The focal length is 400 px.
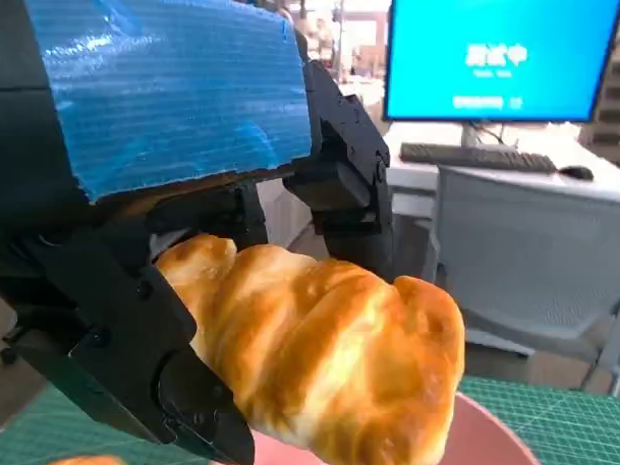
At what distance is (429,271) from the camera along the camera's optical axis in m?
1.046

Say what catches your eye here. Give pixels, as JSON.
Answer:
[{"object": "bread", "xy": [326, 367]}]

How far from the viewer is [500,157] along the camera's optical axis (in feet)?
3.563

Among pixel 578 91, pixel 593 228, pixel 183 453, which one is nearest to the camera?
pixel 183 453

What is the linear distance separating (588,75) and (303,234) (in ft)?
5.332

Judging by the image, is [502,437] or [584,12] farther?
[584,12]

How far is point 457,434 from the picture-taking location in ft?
0.942

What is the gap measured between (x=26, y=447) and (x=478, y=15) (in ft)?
3.803

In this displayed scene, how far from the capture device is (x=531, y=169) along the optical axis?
1.023m

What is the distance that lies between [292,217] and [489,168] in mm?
1287

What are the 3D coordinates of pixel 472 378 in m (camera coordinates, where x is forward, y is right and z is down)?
(0.440, 0.180, 0.161)

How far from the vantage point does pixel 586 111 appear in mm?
1059

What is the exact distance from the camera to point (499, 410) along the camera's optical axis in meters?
0.400

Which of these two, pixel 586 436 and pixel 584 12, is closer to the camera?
pixel 586 436

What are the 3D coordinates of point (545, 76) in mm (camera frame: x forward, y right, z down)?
(1027, 603, -400)

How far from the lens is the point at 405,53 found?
102.5 centimetres

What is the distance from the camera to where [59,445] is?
33.7cm

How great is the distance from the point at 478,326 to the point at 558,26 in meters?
0.763
